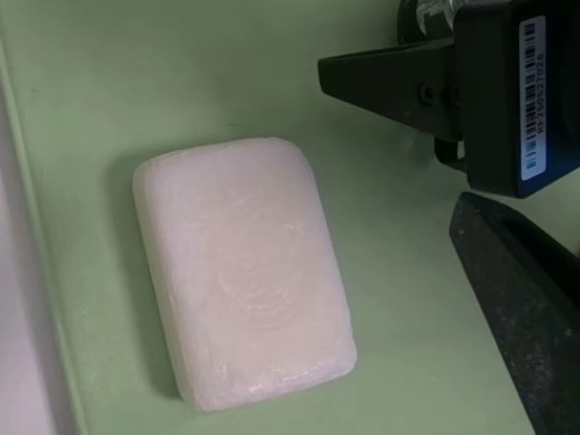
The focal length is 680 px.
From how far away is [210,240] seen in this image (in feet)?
0.721

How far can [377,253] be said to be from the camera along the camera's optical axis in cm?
27.3

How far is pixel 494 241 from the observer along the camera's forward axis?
0.385 ft

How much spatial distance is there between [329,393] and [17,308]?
0.384 feet

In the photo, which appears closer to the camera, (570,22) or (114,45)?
(570,22)

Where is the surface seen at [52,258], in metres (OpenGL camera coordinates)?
(-0.082, -0.014, -0.224)

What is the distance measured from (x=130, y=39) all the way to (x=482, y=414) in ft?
0.644

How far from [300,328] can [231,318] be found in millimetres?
24

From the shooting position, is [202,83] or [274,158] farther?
[202,83]

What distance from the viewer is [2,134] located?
0.228 meters

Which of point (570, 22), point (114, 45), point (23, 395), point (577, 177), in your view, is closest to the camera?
point (570, 22)

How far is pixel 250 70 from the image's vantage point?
269 mm

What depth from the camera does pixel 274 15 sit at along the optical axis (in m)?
0.278

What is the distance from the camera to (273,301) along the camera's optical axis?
0.224m

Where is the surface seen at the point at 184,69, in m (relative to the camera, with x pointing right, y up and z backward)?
(-0.041, 0.057, -0.258)

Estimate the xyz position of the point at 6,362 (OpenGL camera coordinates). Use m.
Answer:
(-0.095, -0.049, -0.214)

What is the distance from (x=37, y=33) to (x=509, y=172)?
0.166m

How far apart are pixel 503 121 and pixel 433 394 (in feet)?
0.409

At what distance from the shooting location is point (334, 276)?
0.235 metres

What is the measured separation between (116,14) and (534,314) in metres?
0.200

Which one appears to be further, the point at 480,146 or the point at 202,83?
the point at 202,83

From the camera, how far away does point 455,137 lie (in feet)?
0.655

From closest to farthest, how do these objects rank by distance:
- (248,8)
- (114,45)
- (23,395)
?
(23,395) → (114,45) → (248,8)
